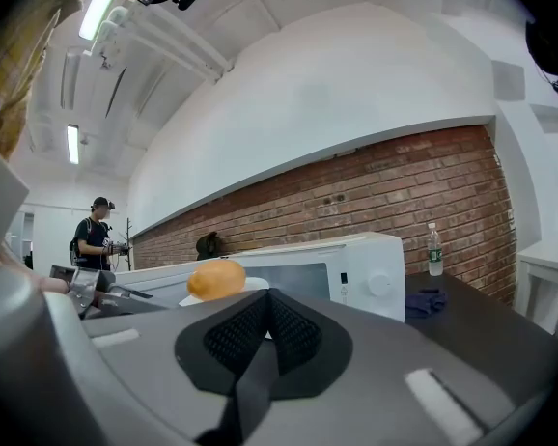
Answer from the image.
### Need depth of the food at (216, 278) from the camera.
19.1 centimetres

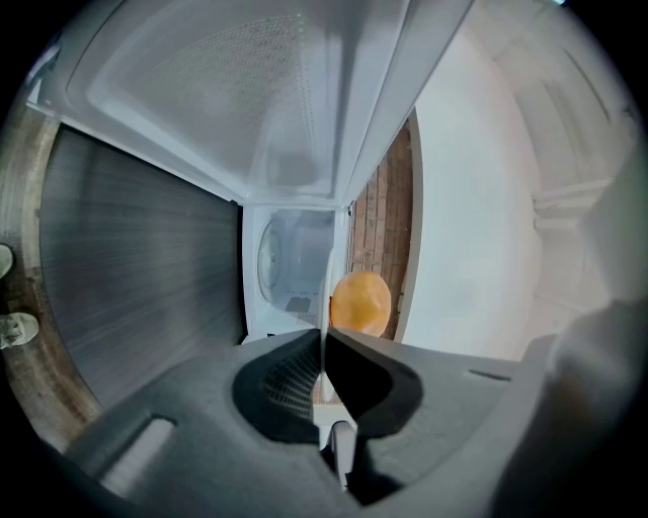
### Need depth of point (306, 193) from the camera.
26.6 centimetres

